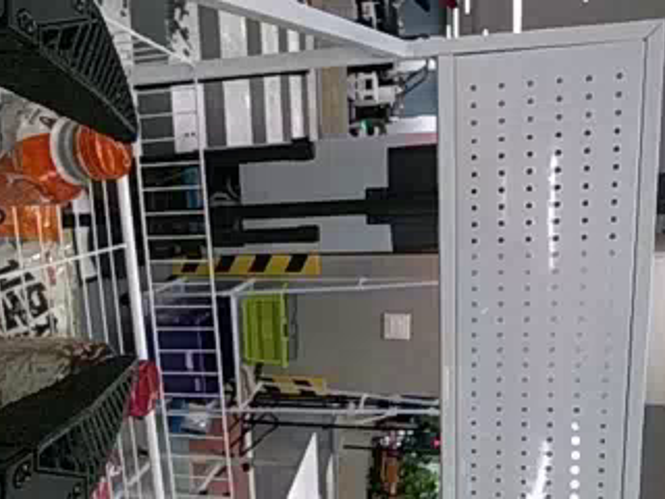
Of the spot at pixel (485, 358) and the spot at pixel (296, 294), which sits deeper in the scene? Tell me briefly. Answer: the spot at pixel (296, 294)
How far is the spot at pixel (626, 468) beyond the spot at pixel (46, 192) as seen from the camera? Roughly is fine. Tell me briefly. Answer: It's 20 cm deeper.
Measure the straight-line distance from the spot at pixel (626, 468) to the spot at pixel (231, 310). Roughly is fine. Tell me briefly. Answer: Approximately 160 cm.
